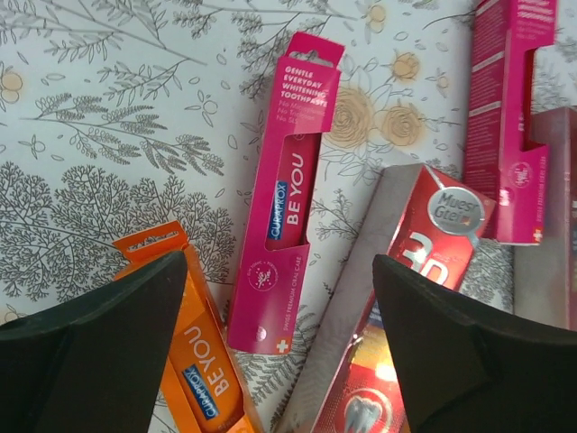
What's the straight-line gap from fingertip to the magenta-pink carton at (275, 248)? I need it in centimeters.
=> 4.3 cm from the fingertips.
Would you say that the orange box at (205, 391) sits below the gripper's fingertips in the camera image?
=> Yes.
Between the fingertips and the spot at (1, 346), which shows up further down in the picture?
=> In the picture, the spot at (1, 346) appears further down.
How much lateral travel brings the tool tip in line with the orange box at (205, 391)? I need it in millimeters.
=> Roughly 40 mm to the left for the orange box at (205, 391).
